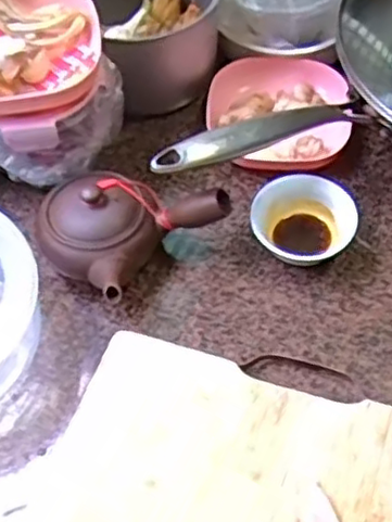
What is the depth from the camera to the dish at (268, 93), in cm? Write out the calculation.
Edges: (205, 123), (350, 124)
True span across the view ≈ 14.9 cm
Apparent span = √((350 − 205)² + (124 − 123)²) = 145 px
Focal length ≈ 720 px
Depth = focal length × true span ÷ apparent span = 720 × 14.9 ÷ 145 = 74.0 cm
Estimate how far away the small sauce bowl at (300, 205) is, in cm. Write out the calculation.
Edges: (249, 220), (359, 220)
True span across the view ≈ 10.0 cm
Apparent span = 359 − 249 = 110 px
Depth = focal length × true span ÷ apparent span = 720 × 10.0 ÷ 110 = 65.5 cm
